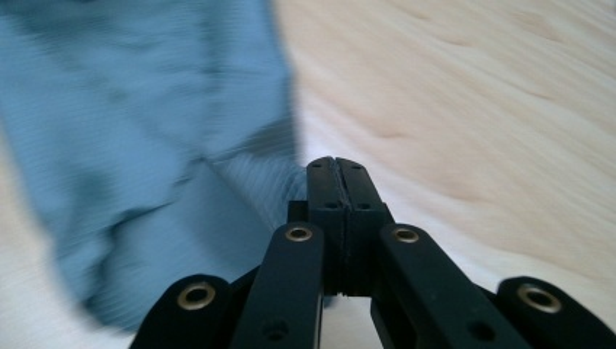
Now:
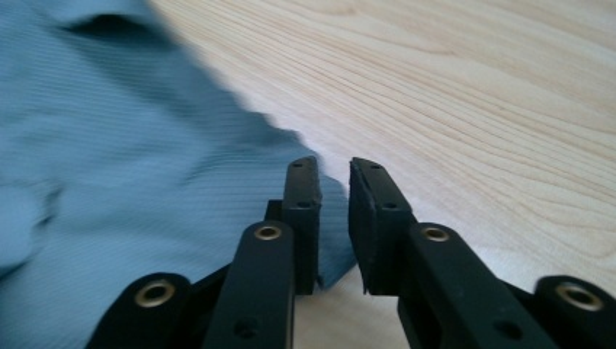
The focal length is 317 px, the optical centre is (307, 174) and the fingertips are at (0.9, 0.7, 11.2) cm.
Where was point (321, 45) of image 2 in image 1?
[439, 68]
